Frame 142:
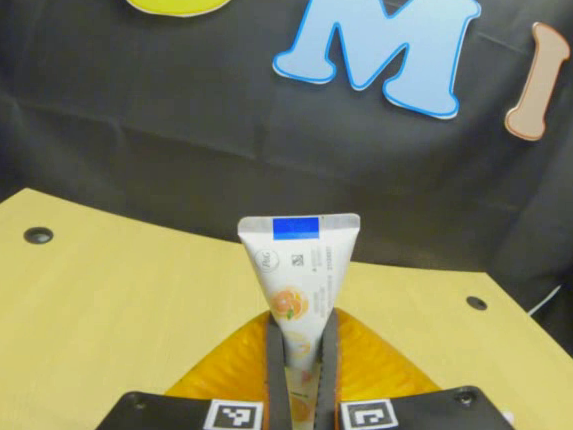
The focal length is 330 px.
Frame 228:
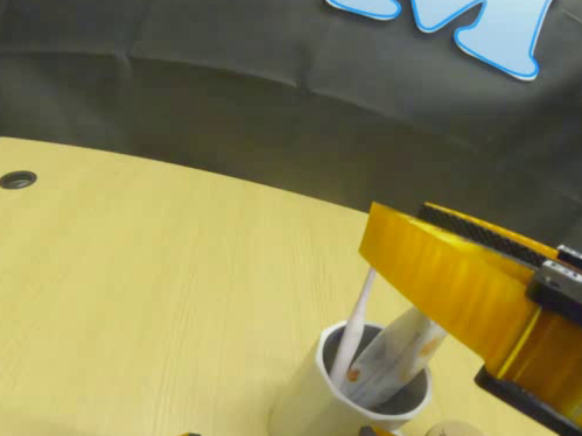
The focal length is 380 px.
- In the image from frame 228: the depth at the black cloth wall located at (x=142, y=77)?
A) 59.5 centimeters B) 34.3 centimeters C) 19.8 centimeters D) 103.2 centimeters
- A
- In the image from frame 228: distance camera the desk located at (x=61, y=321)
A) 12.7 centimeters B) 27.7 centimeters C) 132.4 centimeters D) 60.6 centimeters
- B
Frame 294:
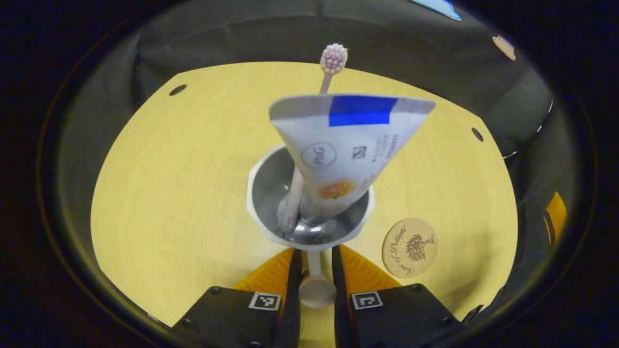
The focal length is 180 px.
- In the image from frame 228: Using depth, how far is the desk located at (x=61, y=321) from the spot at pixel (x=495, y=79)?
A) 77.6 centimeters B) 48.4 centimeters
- A
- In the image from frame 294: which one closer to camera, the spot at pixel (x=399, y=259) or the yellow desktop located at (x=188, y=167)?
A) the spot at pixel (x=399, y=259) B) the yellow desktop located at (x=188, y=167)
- A
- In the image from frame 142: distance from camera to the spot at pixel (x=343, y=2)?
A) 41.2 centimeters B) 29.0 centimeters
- A
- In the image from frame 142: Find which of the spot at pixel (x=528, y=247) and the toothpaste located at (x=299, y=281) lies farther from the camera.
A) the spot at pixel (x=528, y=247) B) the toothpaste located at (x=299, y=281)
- A
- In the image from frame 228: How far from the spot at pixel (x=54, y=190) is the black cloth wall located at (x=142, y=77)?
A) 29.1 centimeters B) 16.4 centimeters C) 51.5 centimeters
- A
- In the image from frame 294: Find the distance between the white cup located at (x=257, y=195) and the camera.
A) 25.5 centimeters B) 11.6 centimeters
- B
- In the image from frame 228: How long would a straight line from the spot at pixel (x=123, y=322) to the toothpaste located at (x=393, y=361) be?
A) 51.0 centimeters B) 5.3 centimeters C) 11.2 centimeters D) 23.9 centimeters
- D
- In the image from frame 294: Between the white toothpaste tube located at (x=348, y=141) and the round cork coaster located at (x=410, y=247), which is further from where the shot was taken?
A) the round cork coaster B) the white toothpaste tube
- A
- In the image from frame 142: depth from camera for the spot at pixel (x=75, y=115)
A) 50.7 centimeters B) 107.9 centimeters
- A
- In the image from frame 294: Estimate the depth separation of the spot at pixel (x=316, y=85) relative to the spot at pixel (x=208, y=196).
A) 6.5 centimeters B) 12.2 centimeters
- B
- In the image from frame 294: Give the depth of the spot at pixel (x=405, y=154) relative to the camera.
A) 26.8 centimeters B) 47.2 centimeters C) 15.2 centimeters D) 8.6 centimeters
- A
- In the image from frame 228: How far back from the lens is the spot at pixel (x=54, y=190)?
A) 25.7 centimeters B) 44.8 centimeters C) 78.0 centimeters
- B
